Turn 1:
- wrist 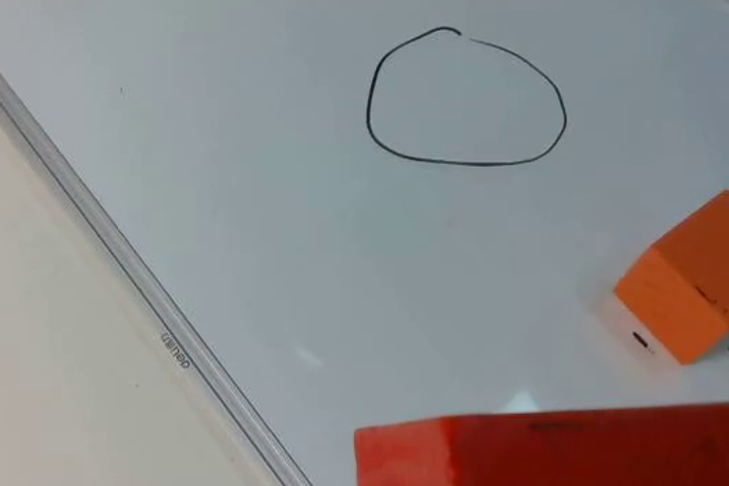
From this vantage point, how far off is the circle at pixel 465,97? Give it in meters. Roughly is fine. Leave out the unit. 0.47
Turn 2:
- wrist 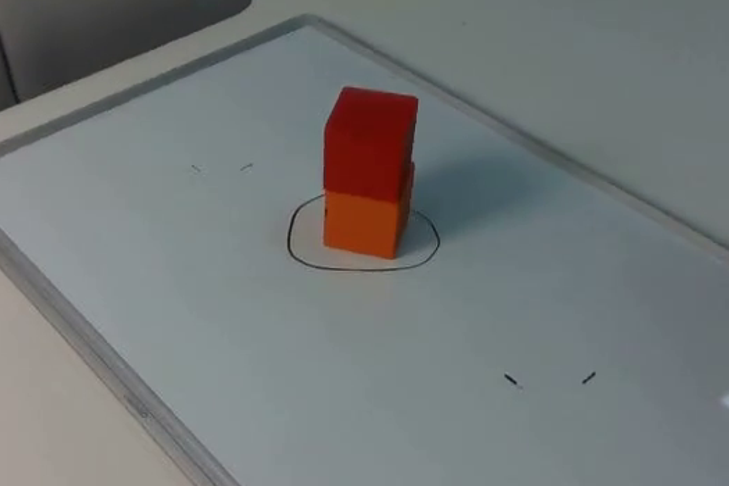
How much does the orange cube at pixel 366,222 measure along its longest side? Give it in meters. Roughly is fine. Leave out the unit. 0.11
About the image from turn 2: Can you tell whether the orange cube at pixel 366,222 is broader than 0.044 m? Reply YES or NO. YES.
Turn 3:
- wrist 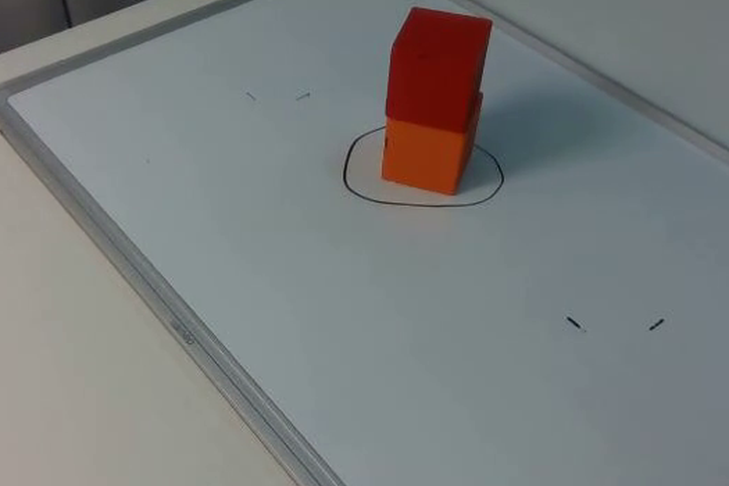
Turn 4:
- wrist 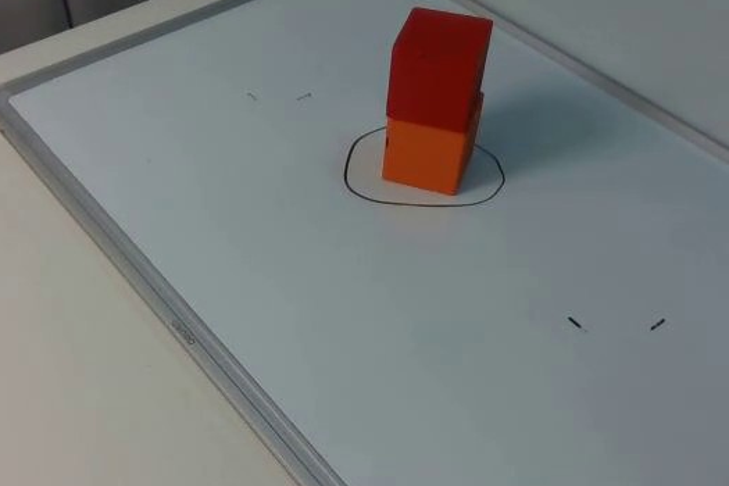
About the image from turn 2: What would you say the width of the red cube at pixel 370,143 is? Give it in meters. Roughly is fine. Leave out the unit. 0.05
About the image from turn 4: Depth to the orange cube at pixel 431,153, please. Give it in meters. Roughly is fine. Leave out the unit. 0.54
